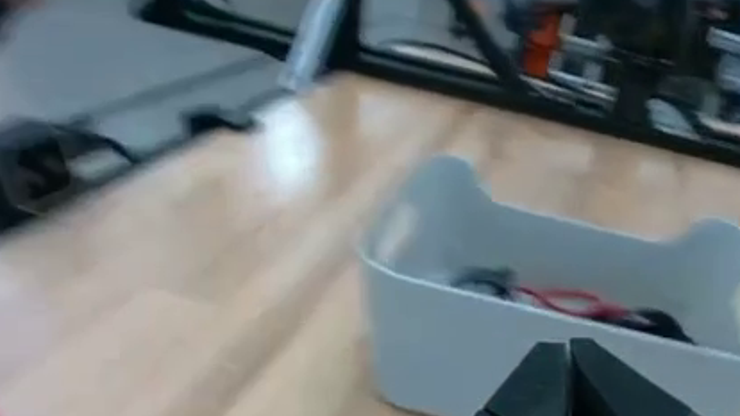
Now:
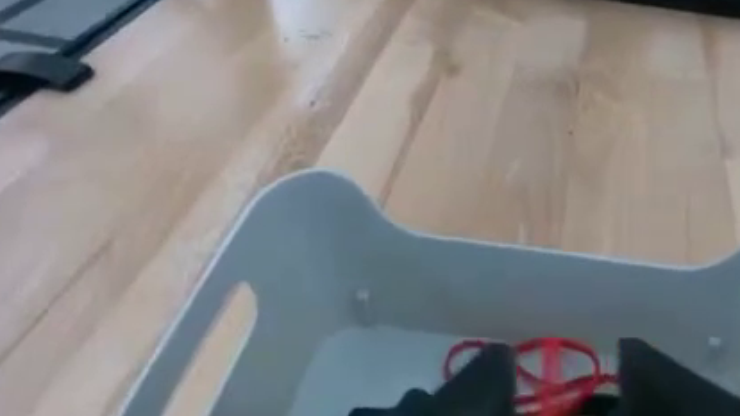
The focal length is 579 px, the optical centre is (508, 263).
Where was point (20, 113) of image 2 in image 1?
[217, 138]
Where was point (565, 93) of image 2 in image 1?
[579, 181]
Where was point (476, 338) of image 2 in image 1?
[522, 290]
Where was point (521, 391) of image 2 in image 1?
[552, 316]
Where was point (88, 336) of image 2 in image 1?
[273, 255]
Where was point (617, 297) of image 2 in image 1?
[616, 260]
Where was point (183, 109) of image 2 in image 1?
[319, 153]
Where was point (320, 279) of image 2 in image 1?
[437, 229]
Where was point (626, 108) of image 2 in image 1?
[621, 195]
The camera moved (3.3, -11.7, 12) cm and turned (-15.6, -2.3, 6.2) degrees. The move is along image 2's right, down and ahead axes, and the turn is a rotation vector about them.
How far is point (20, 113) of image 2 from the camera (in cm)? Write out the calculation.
Match in image 1: (217, 138)
Lens distortion: small
Corrected for the turn = (217, 138) rotated by (15.6, 2.3, -6.2) degrees = (198, -2)
Parallax in x = 198 - 20 = 178 px
Pixels from centre = 198 - 508 = -310 px
Depth = (focal length * move right - pixels from centre * move ahead) / parallax = (579 * 3.3 - (-310) * 12) / 178 = (1910.7 - (-3720)) / 178 = 5630.7 / 178 = 31.6 cm
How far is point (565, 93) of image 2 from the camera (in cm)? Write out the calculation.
Match in image 1: (579, 181)
Lens distortion: small
Corrected for the turn = (579, 181) rotated by (15.6, 2.3, -6.2) degrees = (591, -1)
Parallax in y = -1 - 93 = -94 px
Pixels from centre = -1 - 263 = -264 px
Depth = (focal length * move down - pixels from centre * move ahead) / parallax = (579 * (-11.7) - (-264) * 12) / (-94) = (-6774.3 - (-3168)) / (-94) = -3606.3 / (-94) = 38.4 cm
